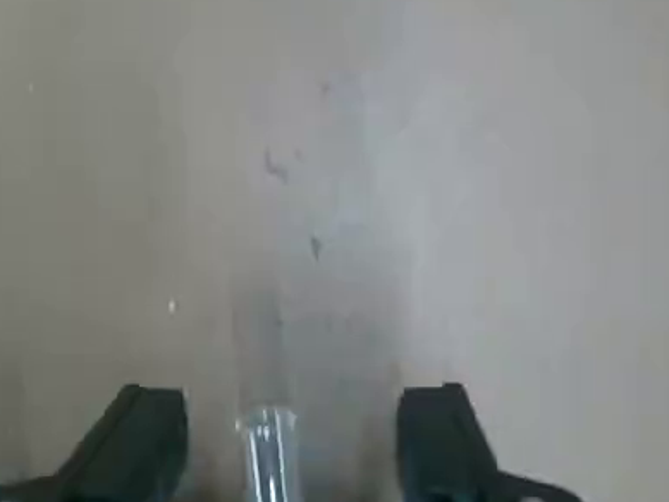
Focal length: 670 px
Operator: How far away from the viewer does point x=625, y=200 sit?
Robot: roughly 24.9 cm
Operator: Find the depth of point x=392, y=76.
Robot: roughly 25.7 cm
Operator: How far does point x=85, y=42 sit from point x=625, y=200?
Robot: roughly 22.0 cm
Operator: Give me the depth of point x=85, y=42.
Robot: roughly 26.2 cm
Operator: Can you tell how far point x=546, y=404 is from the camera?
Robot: roughly 24.2 cm
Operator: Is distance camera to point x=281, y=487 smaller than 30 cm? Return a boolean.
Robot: true
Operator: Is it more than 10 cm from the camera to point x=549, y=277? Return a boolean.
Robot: true
